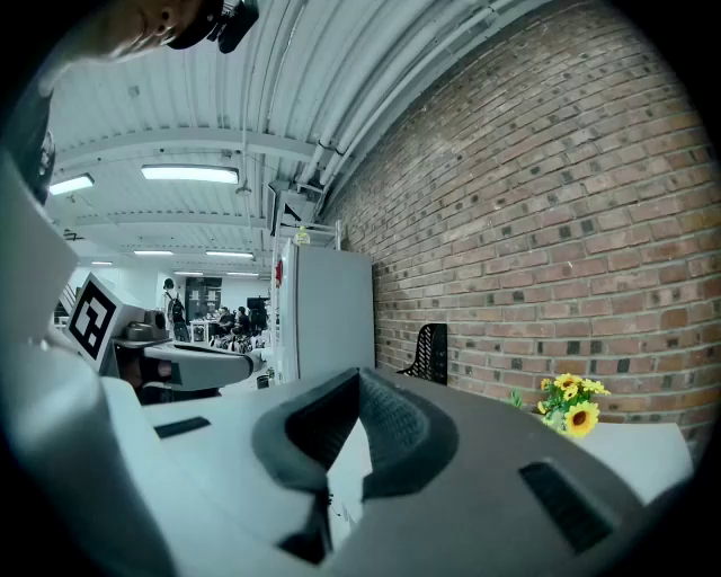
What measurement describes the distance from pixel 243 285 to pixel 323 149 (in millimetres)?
4207

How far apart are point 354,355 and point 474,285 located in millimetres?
753

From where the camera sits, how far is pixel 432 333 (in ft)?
2.480

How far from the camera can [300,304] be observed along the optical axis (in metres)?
0.863

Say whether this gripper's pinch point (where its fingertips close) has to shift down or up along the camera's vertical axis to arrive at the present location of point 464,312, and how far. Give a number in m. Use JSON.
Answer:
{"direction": "down", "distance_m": 0.055}

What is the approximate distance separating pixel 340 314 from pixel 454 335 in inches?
23.91

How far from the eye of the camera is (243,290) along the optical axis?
13.444 ft

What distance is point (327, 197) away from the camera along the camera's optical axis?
2.283m

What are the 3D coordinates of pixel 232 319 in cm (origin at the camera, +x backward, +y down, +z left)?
(-420.4, 94.6, 366.5)

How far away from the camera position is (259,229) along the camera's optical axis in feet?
9.639

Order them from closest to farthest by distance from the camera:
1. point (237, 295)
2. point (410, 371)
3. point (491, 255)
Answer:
point (491, 255)
point (410, 371)
point (237, 295)

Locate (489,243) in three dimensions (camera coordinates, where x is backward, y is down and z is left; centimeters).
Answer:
(-54.9, -16.4, -49.6)

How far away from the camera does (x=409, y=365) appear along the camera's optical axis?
2.908 feet

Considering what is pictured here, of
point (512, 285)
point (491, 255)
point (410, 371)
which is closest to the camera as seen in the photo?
point (512, 285)

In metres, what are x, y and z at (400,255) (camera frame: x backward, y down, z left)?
(-0.989, -0.188, -0.243)

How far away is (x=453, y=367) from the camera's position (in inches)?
25.89

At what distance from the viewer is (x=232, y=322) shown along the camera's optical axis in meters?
4.138

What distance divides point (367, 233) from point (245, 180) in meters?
1.670

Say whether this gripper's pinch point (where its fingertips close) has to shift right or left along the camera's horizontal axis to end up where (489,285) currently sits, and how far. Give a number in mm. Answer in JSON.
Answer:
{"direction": "right", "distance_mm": 496}

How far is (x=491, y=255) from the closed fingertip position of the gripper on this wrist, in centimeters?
68.9

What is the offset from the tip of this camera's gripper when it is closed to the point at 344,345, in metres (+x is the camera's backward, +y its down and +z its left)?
(-0.855, 0.290, 0.084)

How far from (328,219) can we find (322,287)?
154.2cm

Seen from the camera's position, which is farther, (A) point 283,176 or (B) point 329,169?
(A) point 283,176

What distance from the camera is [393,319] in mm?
1022

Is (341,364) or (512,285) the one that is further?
(341,364)

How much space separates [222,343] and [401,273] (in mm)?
4184

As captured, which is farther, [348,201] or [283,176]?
[283,176]
